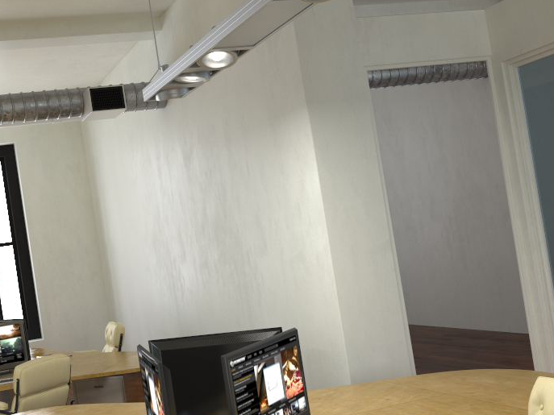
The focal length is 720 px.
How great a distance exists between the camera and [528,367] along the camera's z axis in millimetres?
8486

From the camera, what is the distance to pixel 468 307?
11.5 m

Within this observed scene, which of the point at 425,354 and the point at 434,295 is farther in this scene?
the point at 434,295

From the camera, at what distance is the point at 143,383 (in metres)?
4.11

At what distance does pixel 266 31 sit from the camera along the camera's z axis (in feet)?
12.8

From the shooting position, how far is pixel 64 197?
11.6 meters

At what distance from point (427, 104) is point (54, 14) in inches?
249

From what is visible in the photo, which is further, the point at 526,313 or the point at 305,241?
the point at 526,313

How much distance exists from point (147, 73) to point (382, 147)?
205 inches

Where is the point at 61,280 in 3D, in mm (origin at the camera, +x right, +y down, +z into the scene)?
(-3503, 1207, 11414)

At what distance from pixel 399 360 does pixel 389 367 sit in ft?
0.35

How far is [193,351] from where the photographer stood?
165 inches

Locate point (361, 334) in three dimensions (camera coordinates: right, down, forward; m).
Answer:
(0.63, 0.97, 5.77)

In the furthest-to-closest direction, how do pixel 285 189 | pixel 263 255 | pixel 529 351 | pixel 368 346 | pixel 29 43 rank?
pixel 529 351 → pixel 29 43 → pixel 263 255 → pixel 285 189 → pixel 368 346

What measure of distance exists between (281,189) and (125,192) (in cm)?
441

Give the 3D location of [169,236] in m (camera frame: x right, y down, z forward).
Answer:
(-1.29, 0.35, 8.71)

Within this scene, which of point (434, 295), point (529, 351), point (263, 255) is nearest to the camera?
point (263, 255)

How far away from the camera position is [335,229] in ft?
18.9

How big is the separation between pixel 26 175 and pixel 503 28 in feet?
25.0

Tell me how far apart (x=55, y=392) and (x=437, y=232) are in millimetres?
7252

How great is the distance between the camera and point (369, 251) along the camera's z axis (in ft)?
19.3

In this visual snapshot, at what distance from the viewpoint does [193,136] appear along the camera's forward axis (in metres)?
7.70
